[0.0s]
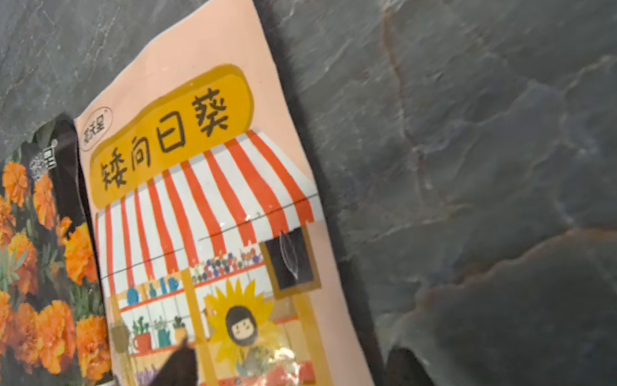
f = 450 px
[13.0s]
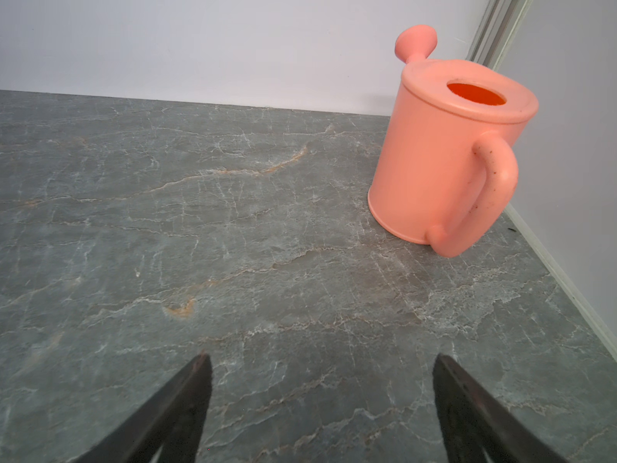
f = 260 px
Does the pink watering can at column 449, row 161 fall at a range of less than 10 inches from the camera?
yes
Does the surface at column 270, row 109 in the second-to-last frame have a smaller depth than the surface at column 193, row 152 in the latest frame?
yes
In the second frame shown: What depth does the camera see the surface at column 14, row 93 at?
about 14.3 inches
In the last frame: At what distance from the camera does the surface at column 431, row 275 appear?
about 8.4 inches
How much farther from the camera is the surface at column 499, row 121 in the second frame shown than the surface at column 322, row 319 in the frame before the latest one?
1.1 inches
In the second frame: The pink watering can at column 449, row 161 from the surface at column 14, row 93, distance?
about 21.4 inches
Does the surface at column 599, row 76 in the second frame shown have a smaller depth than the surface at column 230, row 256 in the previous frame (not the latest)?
no
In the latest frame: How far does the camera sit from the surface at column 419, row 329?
about 7.2 inches
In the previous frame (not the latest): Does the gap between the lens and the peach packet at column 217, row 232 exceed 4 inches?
yes
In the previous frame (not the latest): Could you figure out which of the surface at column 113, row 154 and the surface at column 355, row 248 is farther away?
the surface at column 113, row 154
